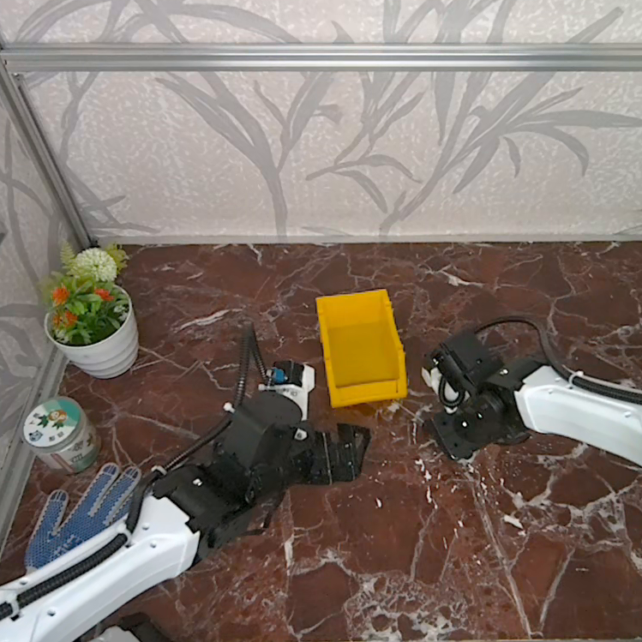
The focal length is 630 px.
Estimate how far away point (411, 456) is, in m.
0.95
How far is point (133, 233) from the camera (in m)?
1.27
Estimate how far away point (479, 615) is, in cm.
81.1
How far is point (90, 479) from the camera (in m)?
0.92
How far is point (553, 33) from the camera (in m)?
0.96
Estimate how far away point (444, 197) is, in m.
1.21
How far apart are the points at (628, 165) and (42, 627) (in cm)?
111.9
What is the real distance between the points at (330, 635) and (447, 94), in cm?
82.1
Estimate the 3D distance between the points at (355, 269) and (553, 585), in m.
0.62
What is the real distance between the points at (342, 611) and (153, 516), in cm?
36.7
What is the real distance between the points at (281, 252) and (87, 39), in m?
0.48
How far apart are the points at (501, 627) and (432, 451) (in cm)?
25.3
